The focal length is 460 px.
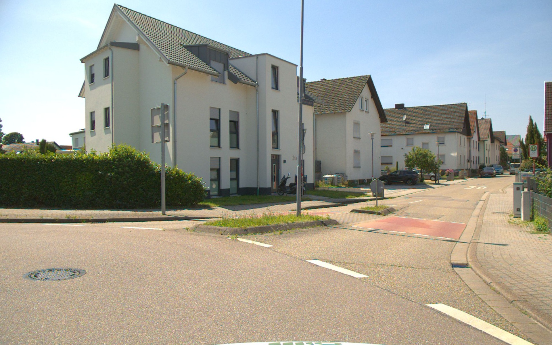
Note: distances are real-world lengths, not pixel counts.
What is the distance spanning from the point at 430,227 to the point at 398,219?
224 cm

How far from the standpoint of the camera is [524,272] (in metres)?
7.55

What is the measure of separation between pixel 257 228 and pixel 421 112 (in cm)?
7068

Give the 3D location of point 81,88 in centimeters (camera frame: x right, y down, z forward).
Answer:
(-1416, -550, 3305)

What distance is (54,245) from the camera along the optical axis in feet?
29.7

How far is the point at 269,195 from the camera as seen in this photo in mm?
28855

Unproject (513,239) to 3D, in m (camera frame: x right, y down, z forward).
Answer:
(6.12, 1.74, 12.18)

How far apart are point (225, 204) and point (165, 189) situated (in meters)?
5.28

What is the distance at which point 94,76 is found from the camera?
2876 cm

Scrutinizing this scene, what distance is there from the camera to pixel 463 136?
251ft

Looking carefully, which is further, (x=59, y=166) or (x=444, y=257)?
(x=59, y=166)

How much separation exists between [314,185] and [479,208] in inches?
687

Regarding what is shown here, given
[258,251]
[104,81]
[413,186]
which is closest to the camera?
[258,251]

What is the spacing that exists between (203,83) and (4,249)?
743 inches

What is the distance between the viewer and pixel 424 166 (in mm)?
51408

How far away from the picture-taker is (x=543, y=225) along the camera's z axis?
47.3 ft

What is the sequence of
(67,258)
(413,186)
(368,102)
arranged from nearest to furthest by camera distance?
1. (67,258)
2. (413,186)
3. (368,102)

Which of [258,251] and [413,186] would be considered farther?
[413,186]

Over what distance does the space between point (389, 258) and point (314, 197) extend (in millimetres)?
20157

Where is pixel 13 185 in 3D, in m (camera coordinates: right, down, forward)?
(-10.75, 0.62, 18.66)

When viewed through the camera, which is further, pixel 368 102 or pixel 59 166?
pixel 368 102

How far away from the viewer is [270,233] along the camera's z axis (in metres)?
11.6

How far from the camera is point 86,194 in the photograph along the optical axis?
18.6 m
